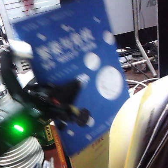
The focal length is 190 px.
1. Would you say the blue book seen at (x=73, y=61) is left or right of the gripper? Tell me briefly.
Should be right.
2. Suppose you drive the end effector forward by 10 inches. Would you still come up short of the blue book seen at (x=73, y=61)? (Y/N)
N.
